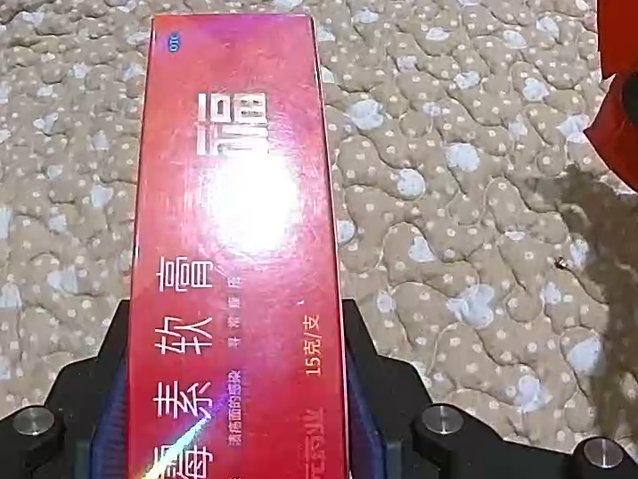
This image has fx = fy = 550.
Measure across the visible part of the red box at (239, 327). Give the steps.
Physical size ≈ 3.9 cm
Opposite edges: (129, 329), (340, 326)
Size in pixels = √((340 - 129)² + (329 - 326)²) = 211 px
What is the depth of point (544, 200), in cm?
19.3
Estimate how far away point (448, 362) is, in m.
0.17
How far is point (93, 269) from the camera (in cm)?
21.5
